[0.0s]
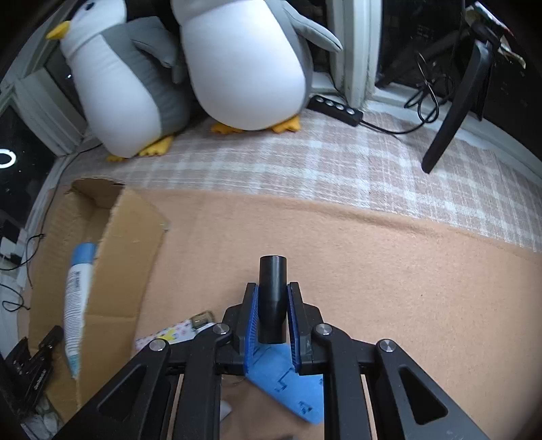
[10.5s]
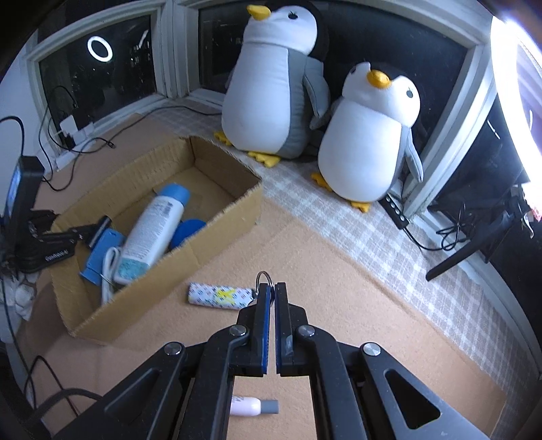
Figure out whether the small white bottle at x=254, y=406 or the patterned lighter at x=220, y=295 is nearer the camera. The small white bottle is the nearer one.
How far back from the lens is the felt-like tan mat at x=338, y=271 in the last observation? About 239 mm from the camera.
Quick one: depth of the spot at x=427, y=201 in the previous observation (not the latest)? Looks like 152 mm.
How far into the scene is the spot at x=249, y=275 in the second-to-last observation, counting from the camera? Its depth is about 154 mm.
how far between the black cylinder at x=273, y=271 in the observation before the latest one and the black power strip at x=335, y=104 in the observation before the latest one Just about 206 mm.
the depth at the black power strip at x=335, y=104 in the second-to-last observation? That's 202 mm.
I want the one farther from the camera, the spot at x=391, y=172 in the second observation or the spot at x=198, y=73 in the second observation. The spot at x=198, y=73 in the second observation is the more distant one.
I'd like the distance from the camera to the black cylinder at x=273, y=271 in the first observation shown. Somewhere near 115 mm.
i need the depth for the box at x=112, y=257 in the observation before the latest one About 118 mm from the camera.
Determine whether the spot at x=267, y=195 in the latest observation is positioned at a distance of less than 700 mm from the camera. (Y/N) Y.
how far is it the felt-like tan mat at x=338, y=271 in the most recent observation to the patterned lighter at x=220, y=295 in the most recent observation Approximately 138 mm.
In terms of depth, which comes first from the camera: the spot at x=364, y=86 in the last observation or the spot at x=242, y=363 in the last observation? That's the spot at x=242, y=363 in the last observation.
